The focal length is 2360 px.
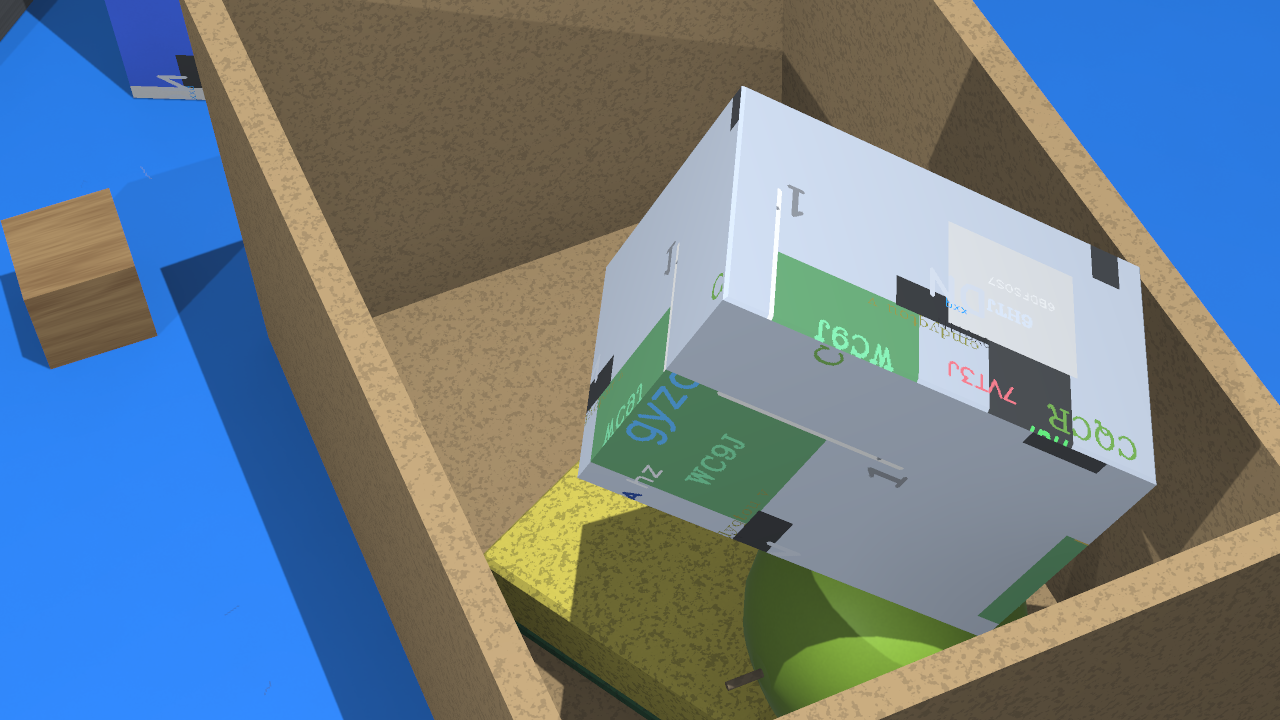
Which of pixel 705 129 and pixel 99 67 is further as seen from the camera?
pixel 99 67

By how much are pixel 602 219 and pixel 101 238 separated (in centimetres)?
17.1

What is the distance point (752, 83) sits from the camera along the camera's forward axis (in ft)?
2.633

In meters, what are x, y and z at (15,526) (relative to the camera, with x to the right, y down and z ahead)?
(-0.203, 0.054, 0.768)

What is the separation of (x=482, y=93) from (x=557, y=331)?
0.094m

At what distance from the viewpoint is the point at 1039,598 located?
28.87 inches

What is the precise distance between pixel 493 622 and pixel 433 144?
0.257 meters

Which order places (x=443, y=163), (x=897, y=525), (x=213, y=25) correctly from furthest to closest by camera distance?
(x=443, y=163), (x=213, y=25), (x=897, y=525)

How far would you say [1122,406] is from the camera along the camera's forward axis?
54.7cm

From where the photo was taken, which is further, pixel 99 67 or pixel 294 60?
pixel 99 67

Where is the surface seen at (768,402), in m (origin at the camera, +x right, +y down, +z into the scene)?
(0.029, 0.010, 0.528)

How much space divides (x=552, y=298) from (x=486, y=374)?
0.127ft

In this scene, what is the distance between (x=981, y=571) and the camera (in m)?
0.566

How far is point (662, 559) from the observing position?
0.694 metres

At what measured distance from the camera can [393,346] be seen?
2.637 ft

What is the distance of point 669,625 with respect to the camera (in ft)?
2.225

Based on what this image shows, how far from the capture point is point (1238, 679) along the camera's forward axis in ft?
1.936
